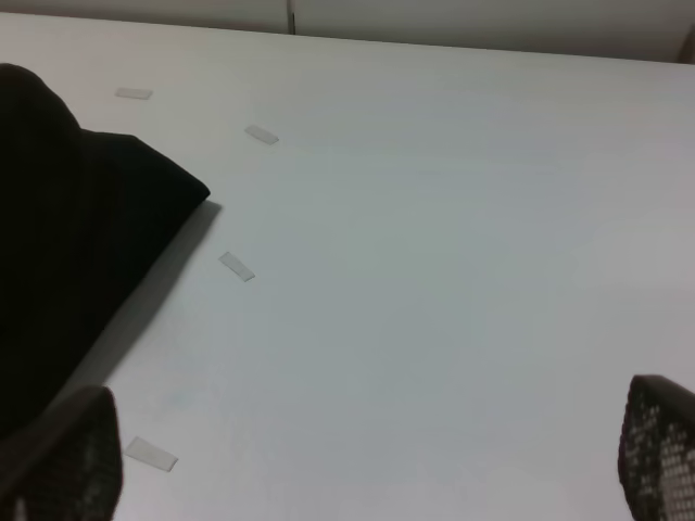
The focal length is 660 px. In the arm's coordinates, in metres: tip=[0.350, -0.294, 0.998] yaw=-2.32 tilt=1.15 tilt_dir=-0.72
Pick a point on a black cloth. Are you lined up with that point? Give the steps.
Black cloth: at (95, 203)
Where the gripper would land if lowered vertically: below the picture
Gap right in the picture ~ -0.161 m
Gap up in the picture ~ 0.252 m
Picture right, in the arm's axes = (cos(yaw), sin(yaw)) = (cos(-2.32), sin(-2.32)) = (-0.681, -0.732)
Picture up, in the arm's axes = (-sin(yaw), cos(yaw)) = (0.732, -0.681)
Move = gap right * picture right + gap up * picture up = -0.161 * (-0.681, -0.732) + 0.252 * (0.732, -0.681) = (0.294, -0.054) m
Target = tip + move = (0.350, -0.294) + (0.294, -0.054) = (0.644, -0.348) m
Distance to move = sqrt(0.294**2 + (-0.054)**2) = 0.299 m
Lined up (within 0.02 m)? 0.299 >= 0.02, so no
